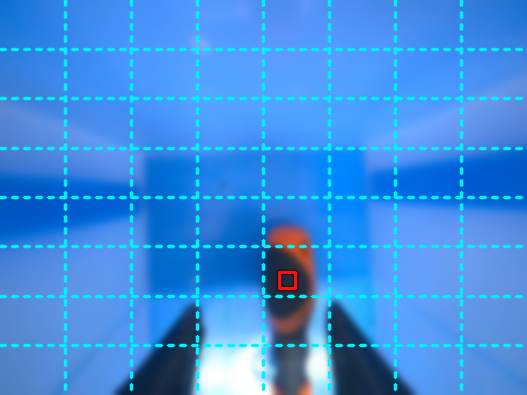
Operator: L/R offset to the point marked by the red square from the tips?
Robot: Right 10 millimetres
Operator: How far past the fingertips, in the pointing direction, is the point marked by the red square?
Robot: 11 millimetres
